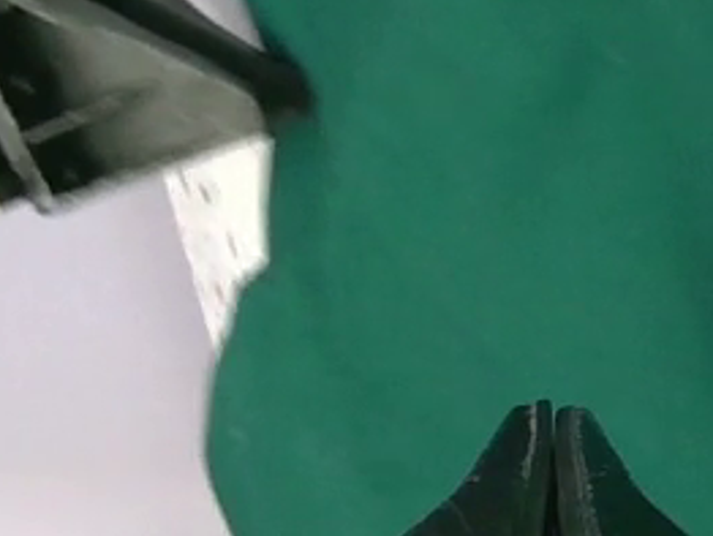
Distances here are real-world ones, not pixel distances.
Give an estimate of the distance between the point at (496,507) and the point at (496,99). A rough figure will do.

Taking depth into account, the point at (496,507) and the point at (496,99) are 11cm apart.

In three-dimensional space, how far apart are the point at (287,338) and the point at (137,248)? A rough figure will do.

Measured in 3D, the distance from the point at (287,338) to the point at (137,248) is 47cm.

Looking at this photo, is the point at (496,99) or the point at (589,450) farther from where the picture was taken?

In terms of distance to the camera, between the point at (496,99) and the point at (589,450) the larger belongs to the point at (496,99).

Which is closest to the camera between the point at (447,142) and the point at (559,180)?

Out of the point at (447,142) and the point at (559,180), closest to the camera is the point at (559,180).

Give me the depth of the point at (496,507). A rough figure will do.

Measured from the camera, the point at (496,507) is 10cm away.

